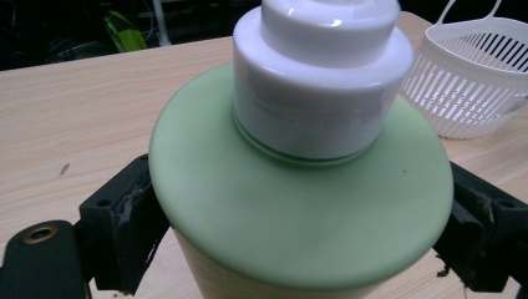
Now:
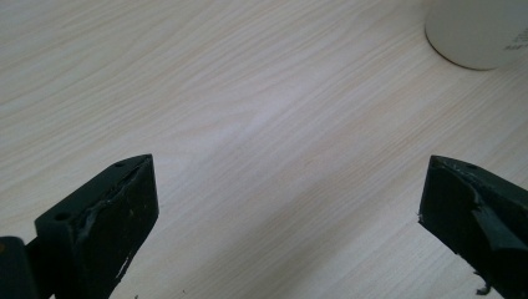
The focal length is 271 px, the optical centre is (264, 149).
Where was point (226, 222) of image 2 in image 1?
out of view
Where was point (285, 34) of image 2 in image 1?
hidden
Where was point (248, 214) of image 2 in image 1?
out of view
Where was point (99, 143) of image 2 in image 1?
hidden
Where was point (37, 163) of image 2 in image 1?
hidden
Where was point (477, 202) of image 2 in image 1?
on the gripper
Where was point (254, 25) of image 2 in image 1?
hidden
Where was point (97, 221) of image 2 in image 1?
on the gripper
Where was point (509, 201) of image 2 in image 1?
on the gripper
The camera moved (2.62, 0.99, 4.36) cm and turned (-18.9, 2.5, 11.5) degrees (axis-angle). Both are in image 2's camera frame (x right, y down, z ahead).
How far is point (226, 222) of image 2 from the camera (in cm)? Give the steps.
Same point in image 1: out of view, so can't triangulate
Depth ~ 18.5 cm
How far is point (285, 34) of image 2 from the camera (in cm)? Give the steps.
Same point in image 1: hidden, so can't triangulate
Depth ~ 25.0 cm
